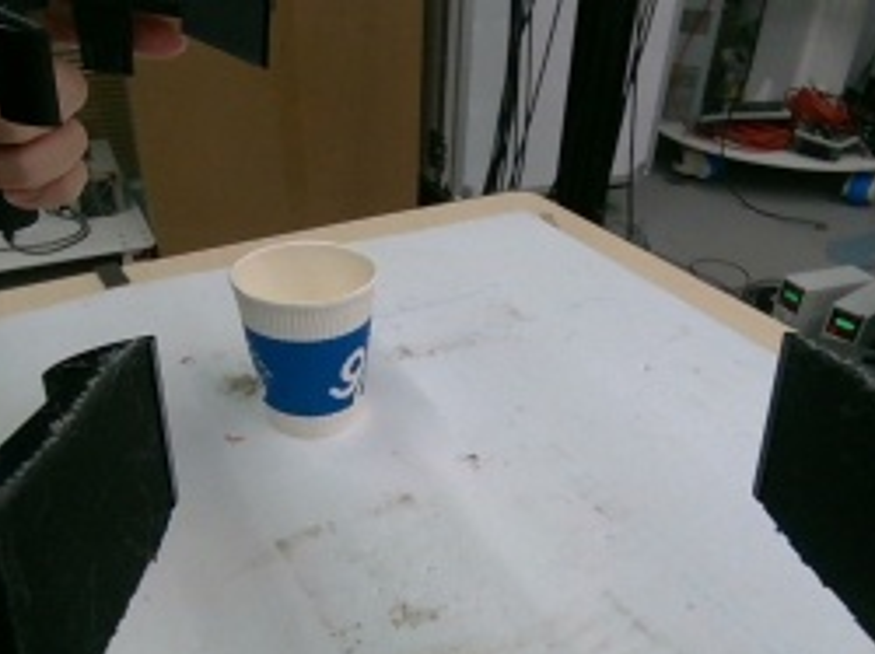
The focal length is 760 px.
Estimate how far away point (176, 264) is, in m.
0.64
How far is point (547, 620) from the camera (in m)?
0.33
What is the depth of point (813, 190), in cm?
290.1
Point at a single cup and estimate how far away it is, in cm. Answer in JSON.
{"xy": [306, 337], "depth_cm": 39.5}
